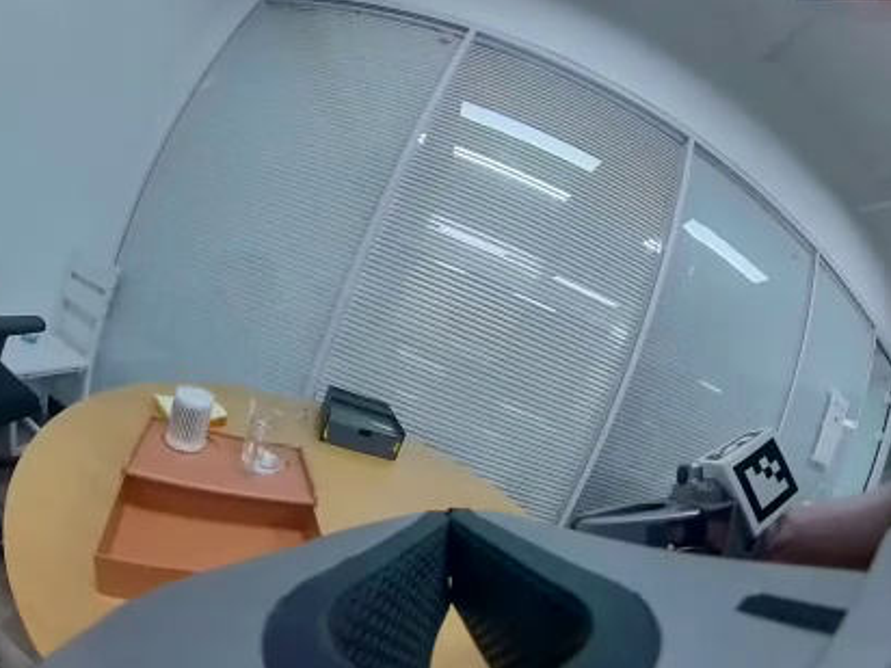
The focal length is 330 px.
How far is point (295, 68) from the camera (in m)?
1.10
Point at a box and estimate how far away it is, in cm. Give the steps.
Position in the image: (355, 422)
Endpoints: (320, 410), (404, 438)
Size in the image = √((404 − 320)² + (438 − 410)²) = 89 px
True size ≈ 22.3 cm
Distance from the camera = focal length × true size ÷ size in the image = 330 × 22.3 ÷ 89 = 82.7 cm
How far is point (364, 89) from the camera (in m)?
1.12
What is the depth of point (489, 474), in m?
1.16
